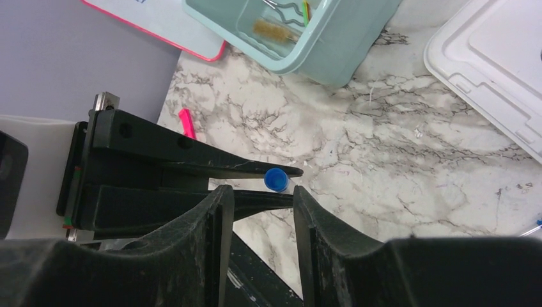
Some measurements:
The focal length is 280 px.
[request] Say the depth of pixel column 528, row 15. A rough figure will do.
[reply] Around 263 mm.
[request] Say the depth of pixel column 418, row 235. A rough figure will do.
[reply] Around 313 mm.
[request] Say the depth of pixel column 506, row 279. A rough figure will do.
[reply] Around 30 mm.
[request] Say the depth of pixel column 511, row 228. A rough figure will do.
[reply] Around 263 mm.
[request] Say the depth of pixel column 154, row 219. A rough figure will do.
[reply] Around 145 mm.
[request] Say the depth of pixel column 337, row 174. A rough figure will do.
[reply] Around 388 mm.
